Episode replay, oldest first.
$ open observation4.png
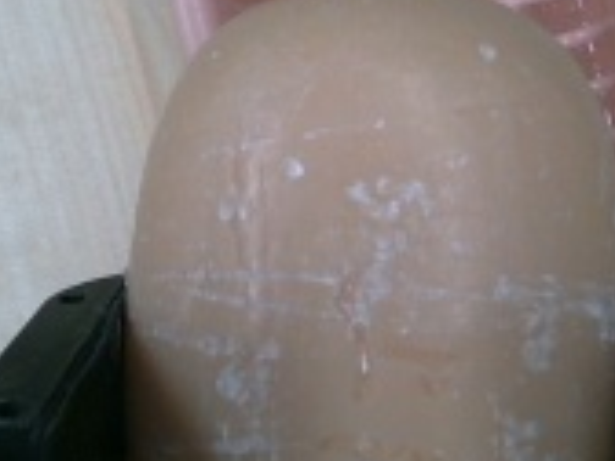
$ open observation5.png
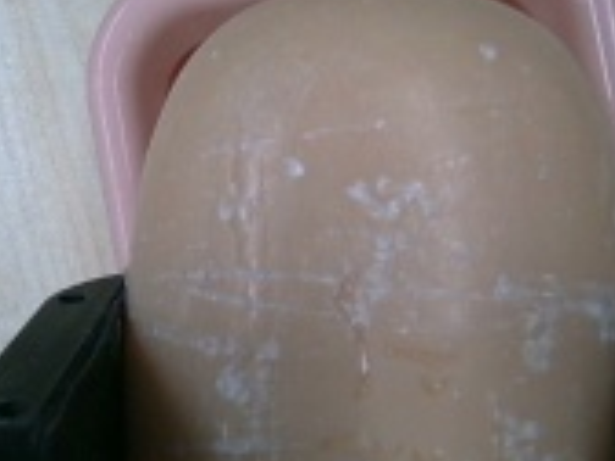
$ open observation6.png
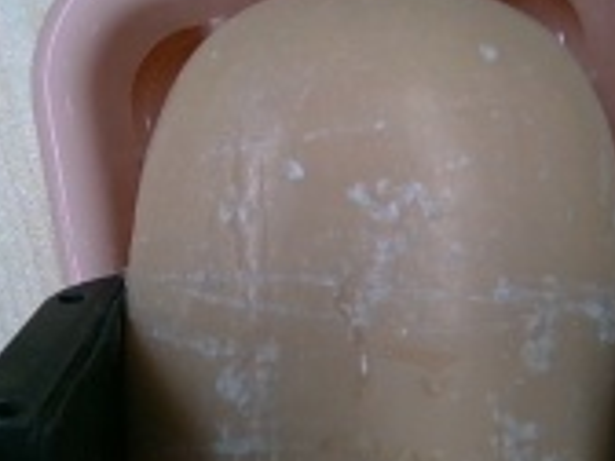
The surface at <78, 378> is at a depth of 2.8 inches.
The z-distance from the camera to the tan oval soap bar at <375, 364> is 2.9 inches.
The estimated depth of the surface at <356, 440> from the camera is 2.9 inches.
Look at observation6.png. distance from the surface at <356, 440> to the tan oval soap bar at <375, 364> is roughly 0.3 inches
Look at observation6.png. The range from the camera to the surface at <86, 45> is 3.9 inches.
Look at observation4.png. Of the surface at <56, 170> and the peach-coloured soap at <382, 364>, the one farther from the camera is the surface at <56, 170>.
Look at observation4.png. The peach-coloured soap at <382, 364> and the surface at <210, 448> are 0.7 inches apart.
